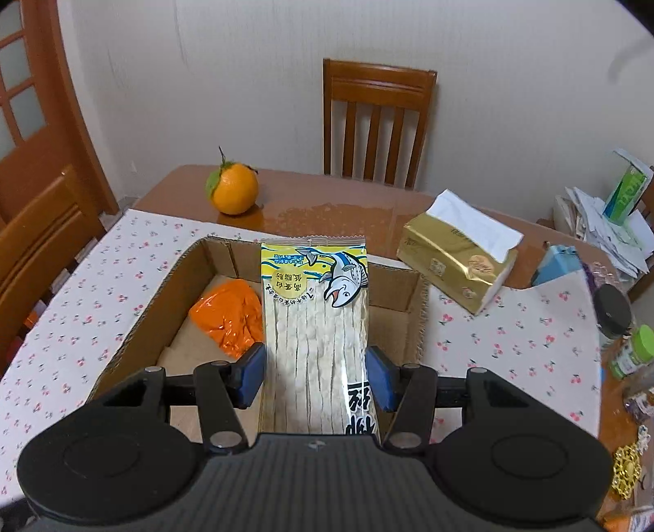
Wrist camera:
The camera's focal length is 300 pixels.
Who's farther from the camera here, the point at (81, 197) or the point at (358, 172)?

Out of the point at (81, 197) and the point at (358, 172), the one further from the camera is the point at (358, 172).

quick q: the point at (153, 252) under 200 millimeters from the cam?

No.

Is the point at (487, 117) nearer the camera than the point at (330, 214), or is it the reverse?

Looking at the point at (487, 117) and the point at (330, 214), what sits nearer the lens is the point at (330, 214).

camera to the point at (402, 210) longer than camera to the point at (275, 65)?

No.

